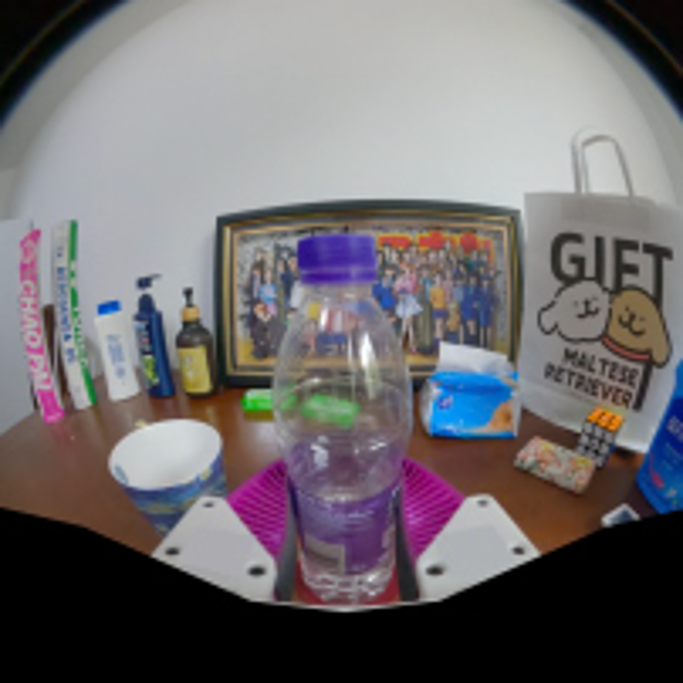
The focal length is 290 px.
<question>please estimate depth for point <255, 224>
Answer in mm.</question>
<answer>530</answer>
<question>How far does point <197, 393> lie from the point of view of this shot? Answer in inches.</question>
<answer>19.7</answer>
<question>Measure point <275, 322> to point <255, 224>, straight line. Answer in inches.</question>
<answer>7.8</answer>
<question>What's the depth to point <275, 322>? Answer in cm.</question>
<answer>54.7</answer>
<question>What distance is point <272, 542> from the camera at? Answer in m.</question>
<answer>0.073</answer>
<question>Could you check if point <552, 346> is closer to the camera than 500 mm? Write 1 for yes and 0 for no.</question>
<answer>1</answer>
